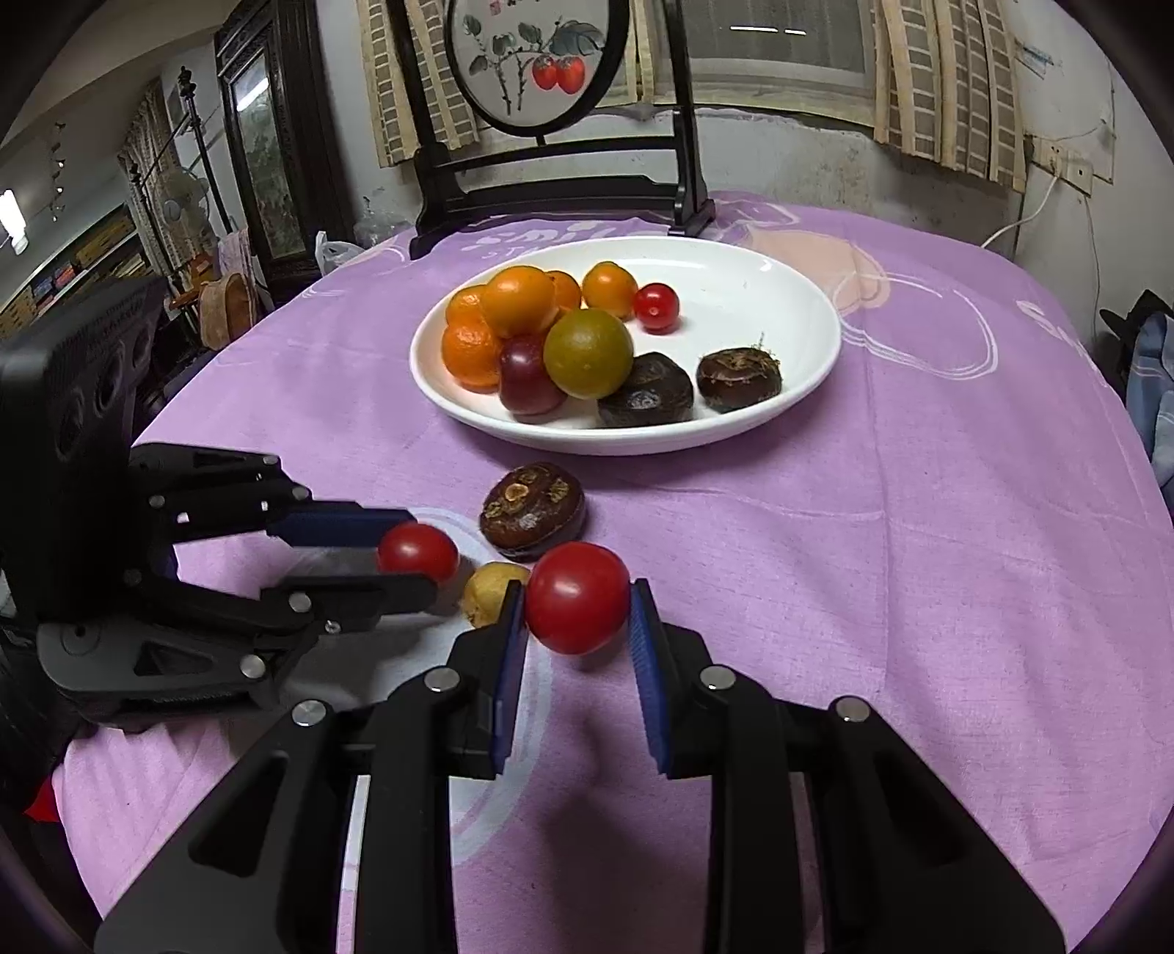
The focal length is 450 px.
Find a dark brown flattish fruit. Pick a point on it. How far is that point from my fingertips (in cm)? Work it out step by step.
Where the fingertips would meet: at (585, 604), depth ≈ 12.9 cm
Dark brown flattish fruit: at (536, 508), depth ≈ 16.3 cm
Ahead = object depth - fingertip depth = 16.3 - 12.9 = 3.4 cm
Right of the fingertips ≈ -1.8 cm
Down from the fingertips ≈ -2.6 cm
Straight-line distance = sqrt(ahead^2 + right^2 + down^2) = sqrt(3.4^2 + (-1.8)^2 + (-2.6)^2) = 4.6 cm
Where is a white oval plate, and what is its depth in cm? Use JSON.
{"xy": [739, 299], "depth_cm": 27.6}
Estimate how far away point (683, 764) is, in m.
0.06
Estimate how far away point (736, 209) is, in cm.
42.5
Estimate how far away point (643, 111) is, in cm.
76.6
